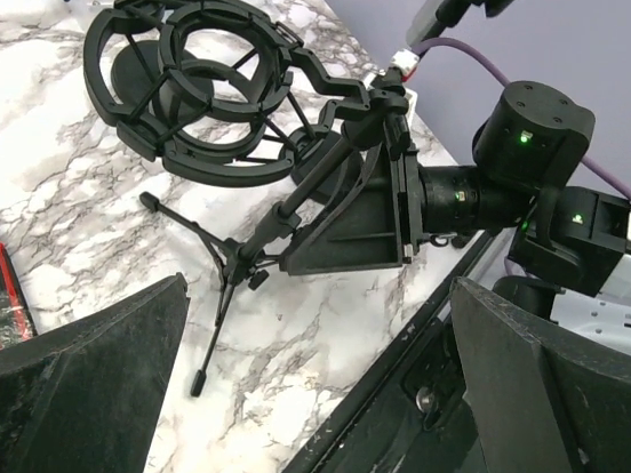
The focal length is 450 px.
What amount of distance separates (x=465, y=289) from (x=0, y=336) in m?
0.355

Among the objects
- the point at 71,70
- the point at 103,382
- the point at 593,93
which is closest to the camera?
the point at 103,382

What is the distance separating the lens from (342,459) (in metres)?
0.440

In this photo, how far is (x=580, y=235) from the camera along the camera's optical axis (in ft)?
1.067

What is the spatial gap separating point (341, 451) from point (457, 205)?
0.272m

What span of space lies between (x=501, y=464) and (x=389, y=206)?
23.5 centimetres

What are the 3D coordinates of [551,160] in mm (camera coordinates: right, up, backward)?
(167, 54, -308)

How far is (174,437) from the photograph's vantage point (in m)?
0.383

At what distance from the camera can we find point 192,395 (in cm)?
40.1

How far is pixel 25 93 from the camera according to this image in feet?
1.452

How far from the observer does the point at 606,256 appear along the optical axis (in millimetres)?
323

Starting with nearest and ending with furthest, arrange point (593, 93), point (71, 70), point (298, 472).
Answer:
point (298, 472), point (71, 70), point (593, 93)

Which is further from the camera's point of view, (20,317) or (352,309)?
(352,309)

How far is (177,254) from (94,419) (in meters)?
0.362

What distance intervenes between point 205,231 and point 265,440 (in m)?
0.210

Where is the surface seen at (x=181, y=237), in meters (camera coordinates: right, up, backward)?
(-0.134, 0.000, -0.455)

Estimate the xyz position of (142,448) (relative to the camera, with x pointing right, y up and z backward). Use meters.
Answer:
(-0.046, -0.056, -0.120)

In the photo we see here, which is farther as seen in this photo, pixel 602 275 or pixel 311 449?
pixel 311 449

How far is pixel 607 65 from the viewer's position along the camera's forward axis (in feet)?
1.797

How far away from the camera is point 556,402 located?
0.077 m

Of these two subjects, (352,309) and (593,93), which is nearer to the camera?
(352,309)

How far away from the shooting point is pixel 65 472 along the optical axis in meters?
0.087

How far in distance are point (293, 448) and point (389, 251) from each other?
0.737ft
